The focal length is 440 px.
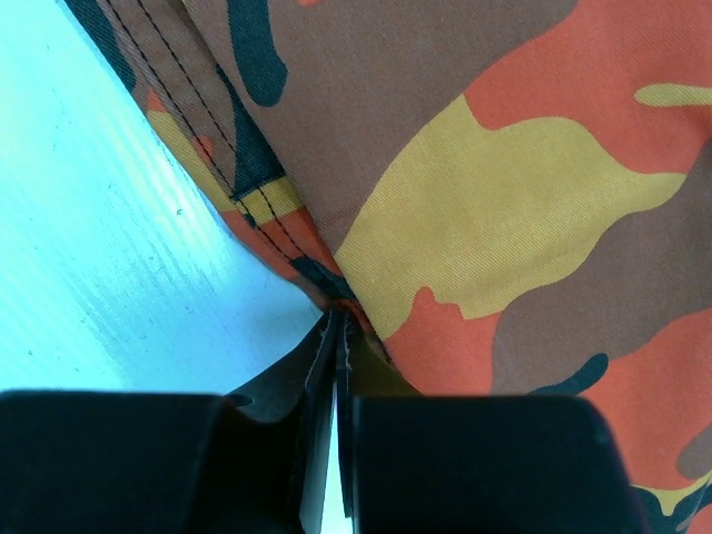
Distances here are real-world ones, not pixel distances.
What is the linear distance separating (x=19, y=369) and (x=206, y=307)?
0.063 metres

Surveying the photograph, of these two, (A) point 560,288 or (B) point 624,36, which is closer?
(B) point 624,36

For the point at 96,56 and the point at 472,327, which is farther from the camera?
the point at 472,327

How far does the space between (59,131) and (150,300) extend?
2.07 inches

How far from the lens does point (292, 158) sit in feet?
0.362

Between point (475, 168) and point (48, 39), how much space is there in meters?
0.114

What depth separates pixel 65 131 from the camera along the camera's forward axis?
0.375 ft

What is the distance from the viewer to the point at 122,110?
0.114m

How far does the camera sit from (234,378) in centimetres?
14.9

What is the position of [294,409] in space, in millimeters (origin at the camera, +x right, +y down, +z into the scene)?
(-10, 21, 68)

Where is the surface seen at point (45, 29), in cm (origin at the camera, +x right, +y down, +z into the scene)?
(-7.6, -6.0, 10.5)

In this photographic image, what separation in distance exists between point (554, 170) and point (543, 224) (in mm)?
16

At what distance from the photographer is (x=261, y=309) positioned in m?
0.141

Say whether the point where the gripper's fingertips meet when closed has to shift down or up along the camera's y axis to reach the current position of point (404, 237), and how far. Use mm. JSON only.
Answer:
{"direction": "up", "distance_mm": 27}

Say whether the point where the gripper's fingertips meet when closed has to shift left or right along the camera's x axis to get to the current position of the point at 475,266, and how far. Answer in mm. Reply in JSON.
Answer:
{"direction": "right", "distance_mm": 42}

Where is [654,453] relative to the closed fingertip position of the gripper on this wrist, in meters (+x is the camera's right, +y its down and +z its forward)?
(0.126, 0.055, 0.023)

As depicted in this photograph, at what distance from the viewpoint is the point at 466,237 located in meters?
0.126

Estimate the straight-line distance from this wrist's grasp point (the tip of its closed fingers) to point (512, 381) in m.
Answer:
0.065

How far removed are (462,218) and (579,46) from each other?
0.174 feet

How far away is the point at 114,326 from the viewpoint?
5.36 inches

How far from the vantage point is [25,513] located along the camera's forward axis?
2.9cm

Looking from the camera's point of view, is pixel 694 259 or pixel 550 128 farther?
pixel 694 259

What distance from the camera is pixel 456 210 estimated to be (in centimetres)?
12.3

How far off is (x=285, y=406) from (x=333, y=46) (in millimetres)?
82

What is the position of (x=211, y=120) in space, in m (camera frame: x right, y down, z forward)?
(-0.036, -0.038, 0.107)
